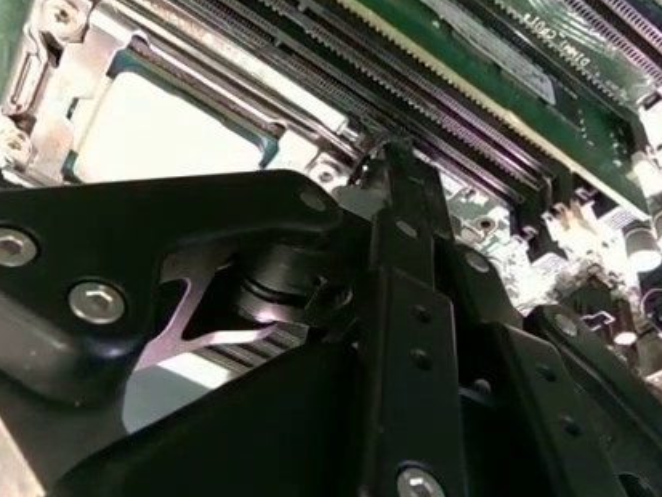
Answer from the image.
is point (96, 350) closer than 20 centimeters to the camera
yep
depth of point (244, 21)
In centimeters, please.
roughly 13.6 centimeters
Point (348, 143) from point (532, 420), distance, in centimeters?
roughly 9.1 centimeters
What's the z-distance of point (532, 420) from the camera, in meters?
roughly 0.083 meters
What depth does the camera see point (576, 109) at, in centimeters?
roughly 12.4 centimeters
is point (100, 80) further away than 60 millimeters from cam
yep
